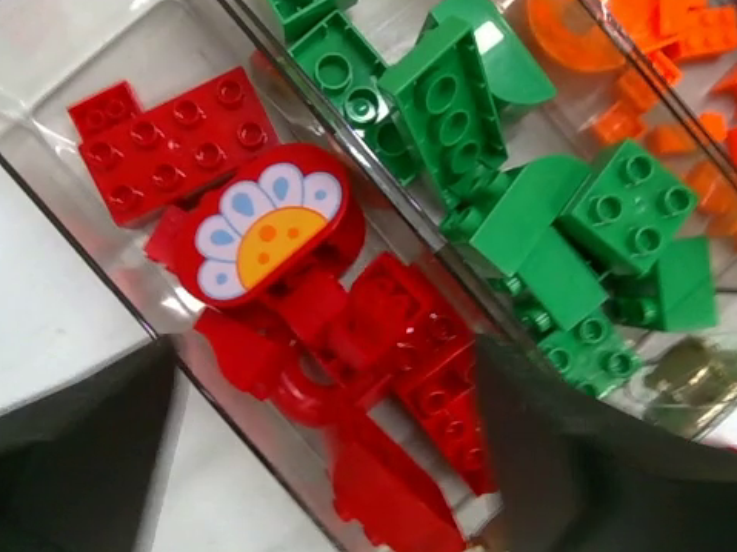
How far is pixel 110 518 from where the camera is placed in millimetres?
105

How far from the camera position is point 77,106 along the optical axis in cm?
21.0

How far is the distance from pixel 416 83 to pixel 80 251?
0.362 feet

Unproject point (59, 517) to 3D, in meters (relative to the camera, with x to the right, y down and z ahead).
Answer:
(-0.046, 0.036, 0.086)

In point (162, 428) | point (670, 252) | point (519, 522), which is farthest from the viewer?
point (670, 252)

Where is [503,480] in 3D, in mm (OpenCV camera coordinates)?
(27, 40, 119)

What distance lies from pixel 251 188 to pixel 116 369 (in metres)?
0.092

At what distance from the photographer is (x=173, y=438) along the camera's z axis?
8.86 inches

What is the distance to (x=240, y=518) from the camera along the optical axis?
228 mm

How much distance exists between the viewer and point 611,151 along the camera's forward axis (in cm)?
19.7

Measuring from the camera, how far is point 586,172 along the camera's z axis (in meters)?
0.201

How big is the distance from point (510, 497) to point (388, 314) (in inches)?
3.59

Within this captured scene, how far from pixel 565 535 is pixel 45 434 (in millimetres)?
76

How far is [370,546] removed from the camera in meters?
0.188

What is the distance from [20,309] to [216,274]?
0.090m

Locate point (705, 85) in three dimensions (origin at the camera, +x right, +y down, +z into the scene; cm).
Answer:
(13.2, -7.5, 24.0)

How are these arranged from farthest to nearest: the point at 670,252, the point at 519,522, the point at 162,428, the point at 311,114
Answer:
the point at 670,252 > the point at 311,114 > the point at 162,428 > the point at 519,522

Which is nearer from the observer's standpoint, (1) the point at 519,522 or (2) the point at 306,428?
(1) the point at 519,522

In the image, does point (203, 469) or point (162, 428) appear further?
point (203, 469)

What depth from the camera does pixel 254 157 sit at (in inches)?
8.12

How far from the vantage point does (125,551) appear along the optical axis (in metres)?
0.111

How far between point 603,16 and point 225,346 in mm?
154
